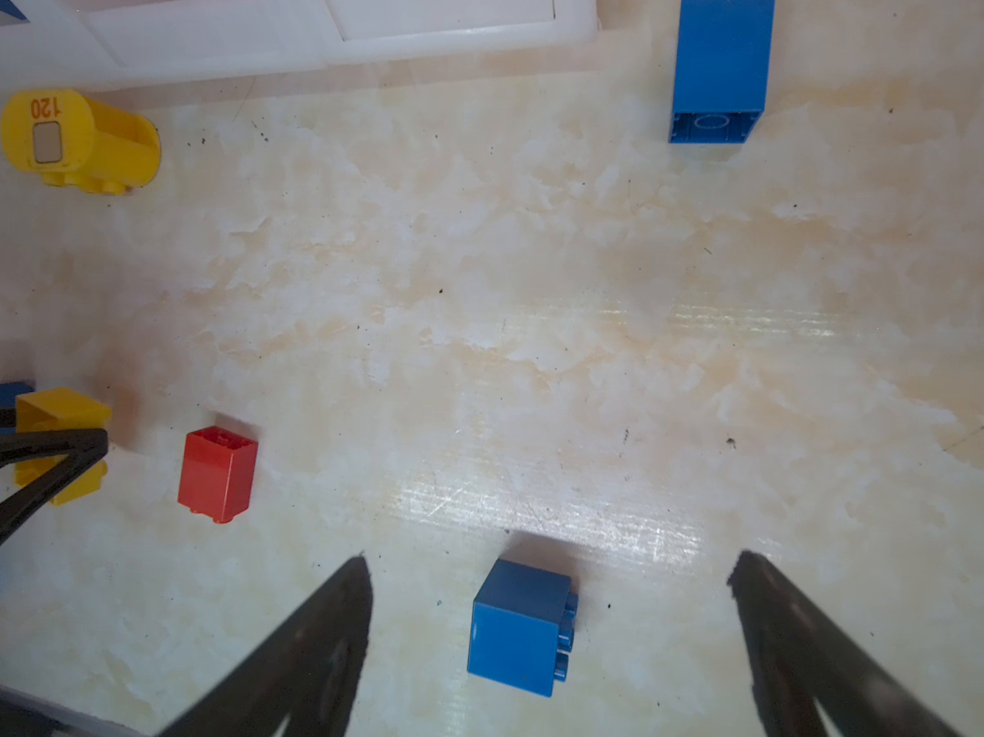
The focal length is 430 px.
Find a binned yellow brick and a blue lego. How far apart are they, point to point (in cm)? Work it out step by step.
Binned yellow brick: at (59, 408), depth ≈ 22.6 cm
Blue lego: at (725, 21), depth ≈ 15.3 cm
Gap across the image ≈ 34.8 cm
Depth gap = 22.6 − 15.3 = 7.3 cm
Total distance = √(gap across the image² + depth gap²) = √(34.8² + 7.3²) = 35.6 cm
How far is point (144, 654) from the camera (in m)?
0.270
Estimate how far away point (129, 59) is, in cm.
20.2
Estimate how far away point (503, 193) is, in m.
0.206
